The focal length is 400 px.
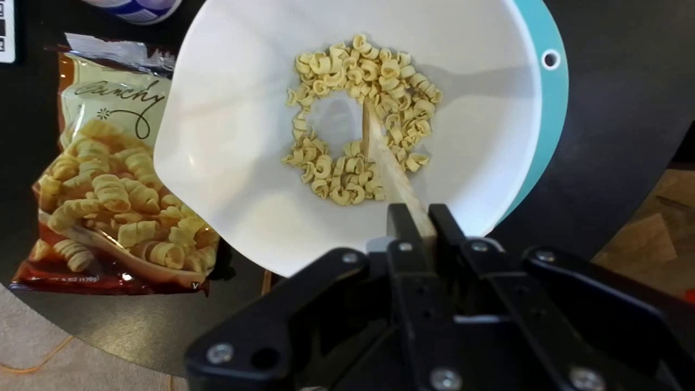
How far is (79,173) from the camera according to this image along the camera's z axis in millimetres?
413

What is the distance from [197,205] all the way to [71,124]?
7.96 inches

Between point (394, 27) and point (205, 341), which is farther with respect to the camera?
point (394, 27)

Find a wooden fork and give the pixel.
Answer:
[399,182]

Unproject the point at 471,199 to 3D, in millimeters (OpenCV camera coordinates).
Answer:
(107, 3, 352)

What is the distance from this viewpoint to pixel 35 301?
517mm

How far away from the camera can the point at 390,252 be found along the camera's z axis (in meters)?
0.12

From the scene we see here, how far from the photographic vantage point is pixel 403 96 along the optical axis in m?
0.44

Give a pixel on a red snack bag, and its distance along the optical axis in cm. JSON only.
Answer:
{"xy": [136, 212], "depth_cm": 44.5}

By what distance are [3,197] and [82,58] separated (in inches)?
9.38

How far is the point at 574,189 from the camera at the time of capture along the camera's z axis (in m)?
0.46

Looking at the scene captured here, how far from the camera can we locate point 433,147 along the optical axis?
1.453 ft

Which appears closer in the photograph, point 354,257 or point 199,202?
point 354,257

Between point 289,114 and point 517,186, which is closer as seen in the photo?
point 517,186

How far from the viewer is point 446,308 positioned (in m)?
0.09

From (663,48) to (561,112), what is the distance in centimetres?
24.6

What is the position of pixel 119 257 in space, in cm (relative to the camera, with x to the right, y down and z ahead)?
(-26.8, 7.0, 46.2)

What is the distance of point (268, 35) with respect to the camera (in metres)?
0.37

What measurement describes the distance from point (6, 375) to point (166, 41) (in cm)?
159.4
